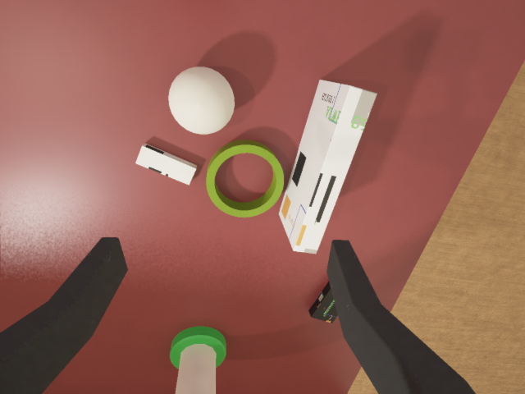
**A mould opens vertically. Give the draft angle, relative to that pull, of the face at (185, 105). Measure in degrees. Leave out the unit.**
64

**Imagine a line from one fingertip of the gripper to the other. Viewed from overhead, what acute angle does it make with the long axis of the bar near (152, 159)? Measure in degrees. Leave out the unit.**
27

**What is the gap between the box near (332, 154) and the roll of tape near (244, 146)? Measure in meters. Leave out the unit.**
0.012

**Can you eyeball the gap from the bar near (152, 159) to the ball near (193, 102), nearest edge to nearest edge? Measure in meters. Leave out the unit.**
0.047

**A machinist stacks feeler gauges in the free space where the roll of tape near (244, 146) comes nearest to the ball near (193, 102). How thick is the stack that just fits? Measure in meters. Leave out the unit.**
0.027

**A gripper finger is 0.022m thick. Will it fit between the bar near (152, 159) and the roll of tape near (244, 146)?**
no

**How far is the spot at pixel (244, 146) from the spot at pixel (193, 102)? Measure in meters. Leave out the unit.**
0.085

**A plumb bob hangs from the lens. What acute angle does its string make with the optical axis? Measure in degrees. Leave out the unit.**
26

